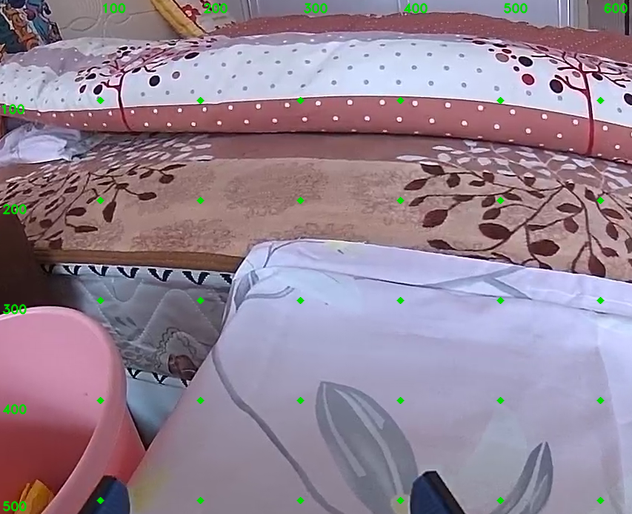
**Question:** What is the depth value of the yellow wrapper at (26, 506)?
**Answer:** 28.7 cm.

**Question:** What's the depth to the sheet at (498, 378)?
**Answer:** 23.9 cm.

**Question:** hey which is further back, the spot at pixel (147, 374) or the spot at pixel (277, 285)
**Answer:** The spot at pixel (147, 374).

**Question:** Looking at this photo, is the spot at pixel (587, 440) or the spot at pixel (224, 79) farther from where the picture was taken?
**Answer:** The spot at pixel (224, 79).

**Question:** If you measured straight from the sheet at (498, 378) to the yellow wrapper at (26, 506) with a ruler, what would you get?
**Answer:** 38.2 cm.

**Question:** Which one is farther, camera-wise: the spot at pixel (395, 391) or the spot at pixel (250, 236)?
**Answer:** The spot at pixel (250, 236).

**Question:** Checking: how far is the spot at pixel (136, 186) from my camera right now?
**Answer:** 50.4 cm.

